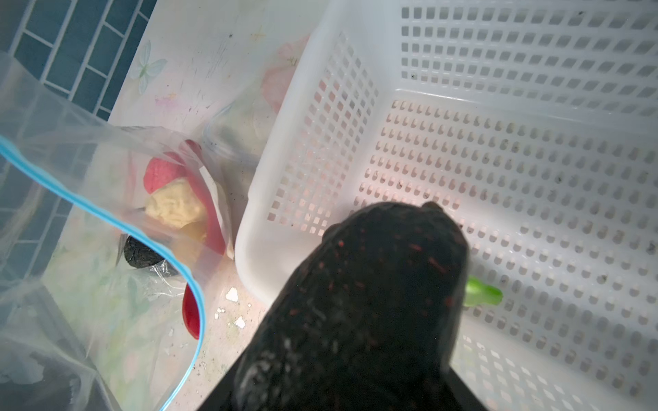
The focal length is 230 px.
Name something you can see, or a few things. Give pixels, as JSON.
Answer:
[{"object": "zip-top bag", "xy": [89, 160]}]

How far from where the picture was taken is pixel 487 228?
21.7 cm

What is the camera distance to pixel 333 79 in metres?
0.201

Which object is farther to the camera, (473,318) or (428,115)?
(428,115)

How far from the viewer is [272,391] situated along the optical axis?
5.3 cm

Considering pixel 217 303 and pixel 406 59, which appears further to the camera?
pixel 217 303

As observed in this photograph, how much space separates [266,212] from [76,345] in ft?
1.730

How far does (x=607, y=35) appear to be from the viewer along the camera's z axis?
0.149 m

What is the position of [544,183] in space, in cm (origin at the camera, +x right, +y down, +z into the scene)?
(18.5, -2.7, 20.5)

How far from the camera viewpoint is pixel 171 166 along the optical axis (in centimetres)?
29.0

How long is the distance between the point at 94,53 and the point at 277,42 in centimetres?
44.4

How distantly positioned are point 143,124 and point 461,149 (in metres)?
0.552

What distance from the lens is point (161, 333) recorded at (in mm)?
351

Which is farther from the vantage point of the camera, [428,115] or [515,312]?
[428,115]

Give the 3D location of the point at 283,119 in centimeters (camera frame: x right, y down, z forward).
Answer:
(-4.2, -7.3, 19.0)

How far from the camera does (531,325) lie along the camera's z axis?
0.642 feet

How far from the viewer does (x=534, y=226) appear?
0.204 metres
